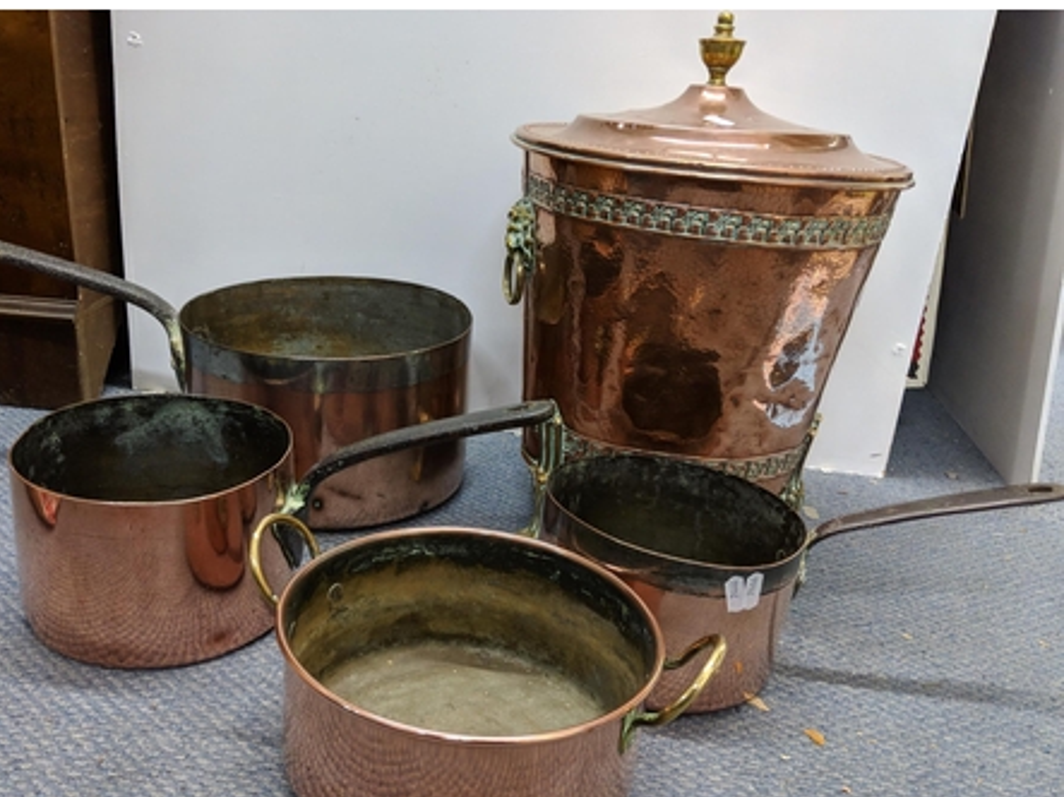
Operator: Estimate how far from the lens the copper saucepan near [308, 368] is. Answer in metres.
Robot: 1.313 metres
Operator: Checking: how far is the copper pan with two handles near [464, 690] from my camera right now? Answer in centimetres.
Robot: 113.4 centimetres
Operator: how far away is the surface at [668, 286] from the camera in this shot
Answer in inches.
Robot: 47.4 inches
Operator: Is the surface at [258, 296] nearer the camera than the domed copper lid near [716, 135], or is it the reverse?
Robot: the domed copper lid near [716, 135]
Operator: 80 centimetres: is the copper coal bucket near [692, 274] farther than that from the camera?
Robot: yes
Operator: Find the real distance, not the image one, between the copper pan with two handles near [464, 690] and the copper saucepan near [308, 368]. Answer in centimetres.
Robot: 31.8 centimetres
